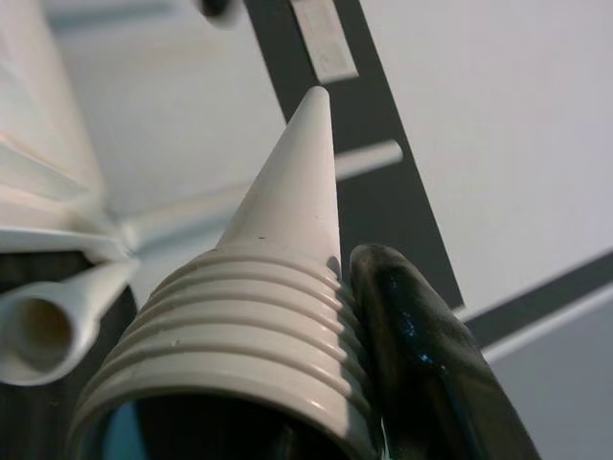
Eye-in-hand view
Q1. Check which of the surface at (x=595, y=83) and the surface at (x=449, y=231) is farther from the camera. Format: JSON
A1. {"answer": "surface at (x=595, y=83)"}

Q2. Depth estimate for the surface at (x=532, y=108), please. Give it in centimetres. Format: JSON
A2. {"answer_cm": 82.3}

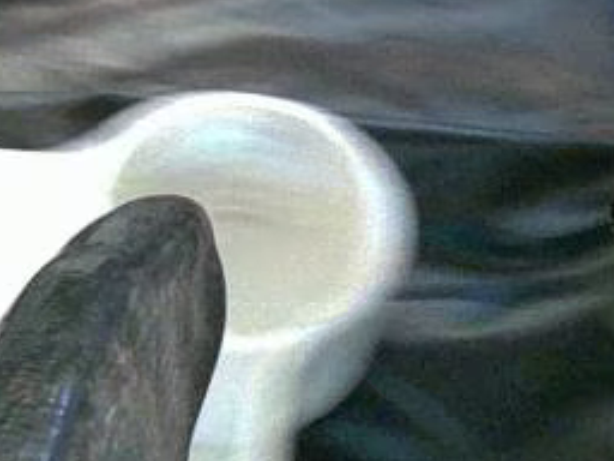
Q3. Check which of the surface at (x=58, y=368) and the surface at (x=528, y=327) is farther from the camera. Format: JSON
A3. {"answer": "surface at (x=528, y=327)"}

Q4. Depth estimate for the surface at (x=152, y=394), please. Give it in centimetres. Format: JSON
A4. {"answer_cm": 7.5}

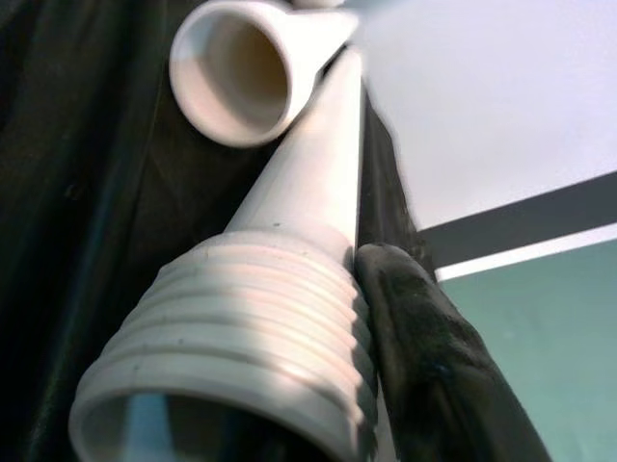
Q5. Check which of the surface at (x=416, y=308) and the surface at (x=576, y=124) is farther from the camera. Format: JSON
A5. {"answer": "surface at (x=576, y=124)"}

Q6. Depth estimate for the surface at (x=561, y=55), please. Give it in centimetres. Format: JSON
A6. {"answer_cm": 45.6}

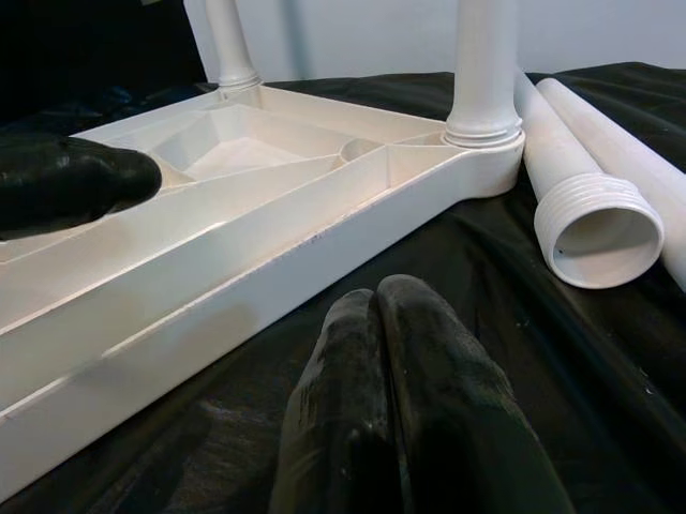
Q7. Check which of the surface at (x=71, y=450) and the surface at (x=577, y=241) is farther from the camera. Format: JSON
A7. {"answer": "surface at (x=577, y=241)"}

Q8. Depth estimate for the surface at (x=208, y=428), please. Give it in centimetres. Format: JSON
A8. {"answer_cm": 16.1}

